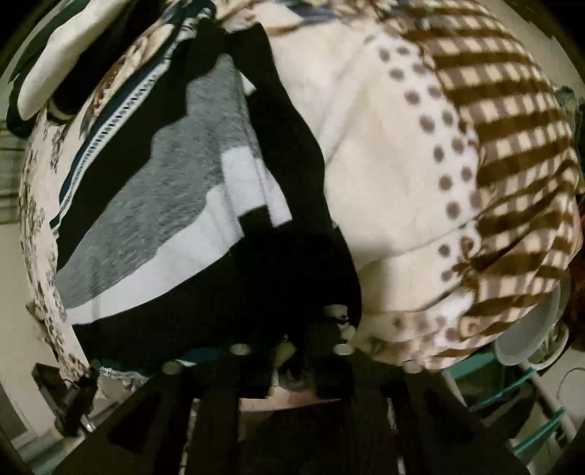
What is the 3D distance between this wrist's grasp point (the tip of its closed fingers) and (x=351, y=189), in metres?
0.085

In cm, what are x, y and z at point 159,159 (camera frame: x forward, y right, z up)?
(13.6, -9.6, 6.5)

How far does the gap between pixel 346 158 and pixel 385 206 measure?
0.041 metres

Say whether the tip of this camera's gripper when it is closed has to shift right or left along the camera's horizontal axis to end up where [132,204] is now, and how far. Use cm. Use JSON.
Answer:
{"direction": "left", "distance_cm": 12.5}

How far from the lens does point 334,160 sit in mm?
139

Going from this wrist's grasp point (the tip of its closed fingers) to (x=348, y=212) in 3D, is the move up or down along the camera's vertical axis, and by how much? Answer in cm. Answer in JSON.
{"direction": "up", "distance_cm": 6.0}

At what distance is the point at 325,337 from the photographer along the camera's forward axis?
82 mm

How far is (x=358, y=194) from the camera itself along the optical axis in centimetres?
14.0

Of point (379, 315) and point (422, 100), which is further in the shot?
point (379, 315)

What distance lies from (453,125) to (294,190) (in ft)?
0.423

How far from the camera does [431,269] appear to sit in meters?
0.148

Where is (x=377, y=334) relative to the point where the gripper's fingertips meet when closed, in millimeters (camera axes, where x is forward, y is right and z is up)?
(38, 70, -34)

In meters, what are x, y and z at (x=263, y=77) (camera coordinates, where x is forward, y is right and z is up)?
(0.119, -0.019, 0.116)

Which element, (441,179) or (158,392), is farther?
(441,179)

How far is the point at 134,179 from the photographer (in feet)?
0.467

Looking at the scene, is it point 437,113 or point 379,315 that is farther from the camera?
point 379,315

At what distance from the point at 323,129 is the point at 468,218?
4.99 inches

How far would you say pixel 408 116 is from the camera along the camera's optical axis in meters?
0.120

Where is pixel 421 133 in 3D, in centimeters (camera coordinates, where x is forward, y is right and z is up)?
(12.1, 8.9, 7.9)

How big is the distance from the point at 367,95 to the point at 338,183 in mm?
70

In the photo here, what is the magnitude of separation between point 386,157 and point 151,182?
16.7cm

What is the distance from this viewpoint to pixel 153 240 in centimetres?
13.8

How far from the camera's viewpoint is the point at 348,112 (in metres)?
0.130

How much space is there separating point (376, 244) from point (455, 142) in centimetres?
9.8

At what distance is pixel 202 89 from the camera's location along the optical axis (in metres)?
0.115
